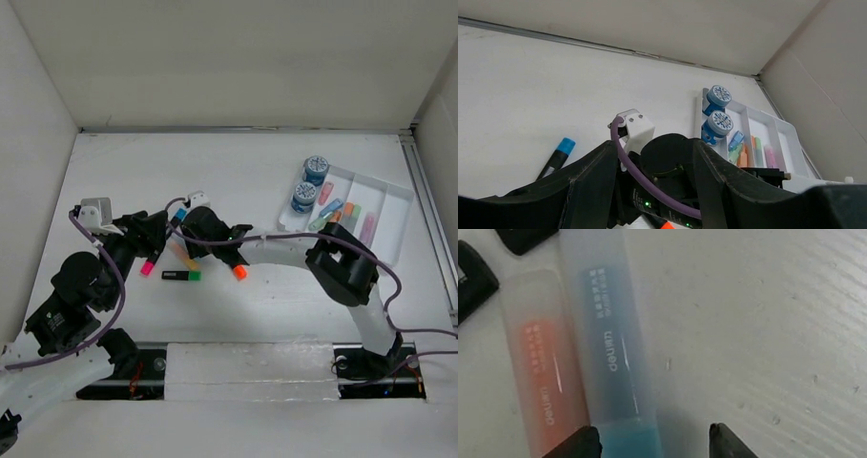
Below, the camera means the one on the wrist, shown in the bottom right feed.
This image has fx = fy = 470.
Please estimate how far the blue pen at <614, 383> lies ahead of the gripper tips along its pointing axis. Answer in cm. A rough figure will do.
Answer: About 2 centimeters.
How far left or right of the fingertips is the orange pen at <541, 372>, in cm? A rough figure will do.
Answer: Left by 4 centimeters.
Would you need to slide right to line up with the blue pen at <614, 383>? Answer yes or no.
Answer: No.
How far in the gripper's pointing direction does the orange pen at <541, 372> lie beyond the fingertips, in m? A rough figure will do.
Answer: About 0.03 meters.
